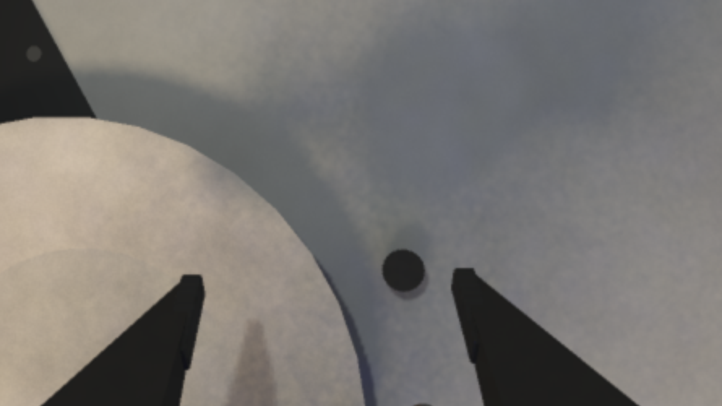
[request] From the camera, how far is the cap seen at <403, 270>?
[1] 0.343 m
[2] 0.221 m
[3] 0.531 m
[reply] 2
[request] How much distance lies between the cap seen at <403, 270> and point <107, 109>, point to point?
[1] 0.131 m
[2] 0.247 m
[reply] 1
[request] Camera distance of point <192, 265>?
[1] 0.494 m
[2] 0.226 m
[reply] 2
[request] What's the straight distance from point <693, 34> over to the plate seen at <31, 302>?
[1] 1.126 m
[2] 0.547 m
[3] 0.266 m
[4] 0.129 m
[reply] 3
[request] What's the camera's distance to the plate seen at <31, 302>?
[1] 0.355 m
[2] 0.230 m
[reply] 2
